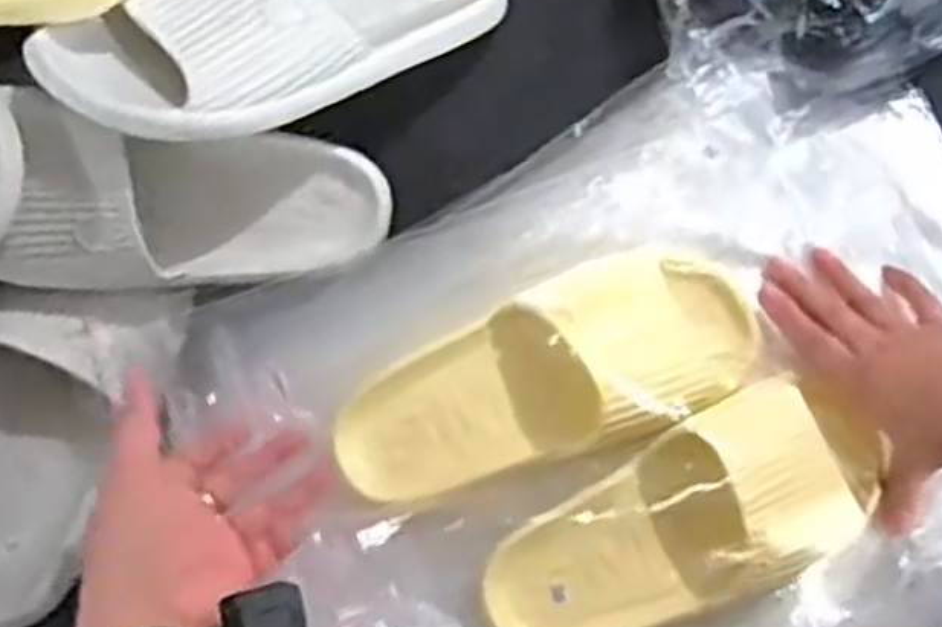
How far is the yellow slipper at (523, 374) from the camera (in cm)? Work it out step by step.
Edges: (332, 444), (752, 306)
Physical span across the view ≈ 24.5 cm
Span in the image = √((752 − 332)² + (444 − 306)²) = 442 px
Focal length ≈ 1090 px
Distance from the camera = focal length × physical span ÷ span in the image = 1090 × 24.5 ÷ 442 = 60.4 cm
